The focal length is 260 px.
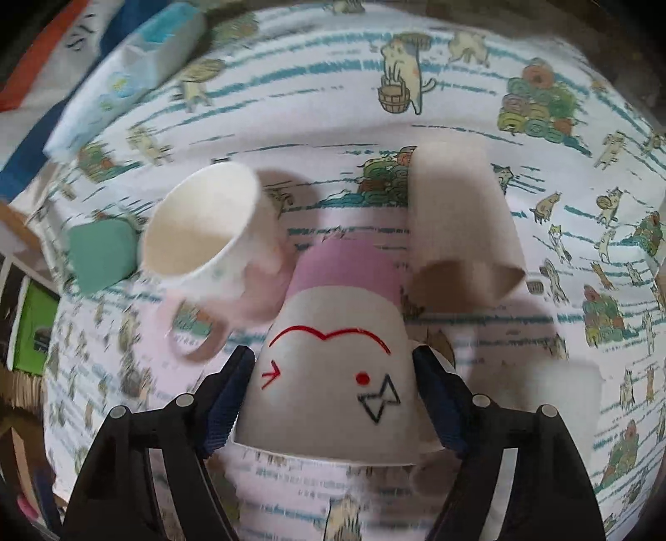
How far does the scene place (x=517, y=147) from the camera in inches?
5.33

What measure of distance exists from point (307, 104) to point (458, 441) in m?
0.18

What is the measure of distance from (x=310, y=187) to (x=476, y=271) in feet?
0.51

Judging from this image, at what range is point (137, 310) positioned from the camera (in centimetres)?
21.3

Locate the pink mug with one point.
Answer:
[217,246]

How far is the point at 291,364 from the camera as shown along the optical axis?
0.09 meters

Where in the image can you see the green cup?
(102, 256)

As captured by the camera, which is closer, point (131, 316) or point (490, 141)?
point (490, 141)

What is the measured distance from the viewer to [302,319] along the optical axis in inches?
3.92

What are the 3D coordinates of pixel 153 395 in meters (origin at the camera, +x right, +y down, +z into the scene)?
(-0.166, 0.106, 0.176)

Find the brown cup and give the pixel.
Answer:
[460, 225]

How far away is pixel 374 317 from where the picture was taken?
101 millimetres

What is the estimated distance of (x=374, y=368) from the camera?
86 millimetres

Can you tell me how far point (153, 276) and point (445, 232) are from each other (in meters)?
0.16

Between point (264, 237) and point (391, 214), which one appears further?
point (391, 214)

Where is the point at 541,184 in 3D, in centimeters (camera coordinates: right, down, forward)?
(18.7, -8.6, 16.1)

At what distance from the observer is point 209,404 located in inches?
2.74

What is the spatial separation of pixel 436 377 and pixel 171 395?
0.21m

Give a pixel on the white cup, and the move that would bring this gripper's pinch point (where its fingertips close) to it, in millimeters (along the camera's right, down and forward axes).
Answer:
[333,375], offset (-1, -5, -47)

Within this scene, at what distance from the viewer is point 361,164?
19.0cm

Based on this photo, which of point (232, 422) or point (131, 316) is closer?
point (232, 422)
